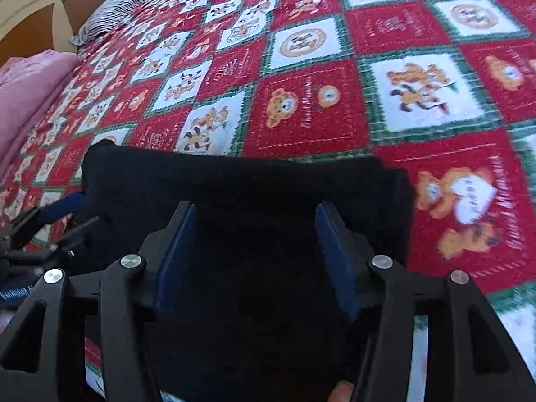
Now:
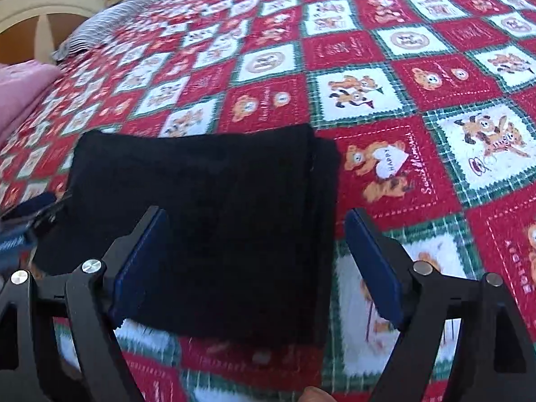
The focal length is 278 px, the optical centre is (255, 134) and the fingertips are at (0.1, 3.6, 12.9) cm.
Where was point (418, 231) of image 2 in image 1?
[499, 301]
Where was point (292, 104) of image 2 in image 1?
[343, 104]
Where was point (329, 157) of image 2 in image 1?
[403, 198]
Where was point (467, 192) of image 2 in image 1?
out of view
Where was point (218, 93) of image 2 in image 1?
[246, 84]
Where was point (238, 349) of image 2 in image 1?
out of view
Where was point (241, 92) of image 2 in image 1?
[275, 83]
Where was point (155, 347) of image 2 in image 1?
out of view
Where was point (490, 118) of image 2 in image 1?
out of view
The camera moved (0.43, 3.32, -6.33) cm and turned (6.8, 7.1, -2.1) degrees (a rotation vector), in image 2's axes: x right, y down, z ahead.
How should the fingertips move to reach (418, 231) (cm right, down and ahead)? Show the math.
Match in image 1: (499, 301)
Lens distortion: too large to triangulate
Depth ~ 13.8 cm
Right of the camera ~ 9.8 cm
Down from the camera ~ 5.8 cm
Offset = (right, down, depth) - fingertips = (9.8, 5.8, 13.8) - (0.1, 3.6, 12.9) = (9.7, 2.2, 0.9) cm
Between the fingers? no
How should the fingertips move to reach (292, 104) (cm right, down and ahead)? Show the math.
Match in image 1: (343, 104)
Lens distortion: small
Without the rotation = (343, 104) rotated by (-6.8, -7.1, 2.1) degrees = (306, 140)
Disparity in y = 140 - 104 = 36 px
Pixels from centre = 140 - 134 = 6 px
Depth = (focal length * move down - pixels from centre * move ahead) / disparity = (278 * 3.32 - 6 * (-6.33)) / 36 = (922.96 - (-37.98)) / 36 = 960.94 / 36 = 26.7 cm
Right of the camera ~ 3.7 cm
Down from the camera ~ -3.0 cm
Offset = (right, down, depth) - fingertips = (3.7, -3.0, 26.7) - (0.1, 3.6, 12.9) = (3.6, -6.6, 13.8) cm
Between the fingers? no
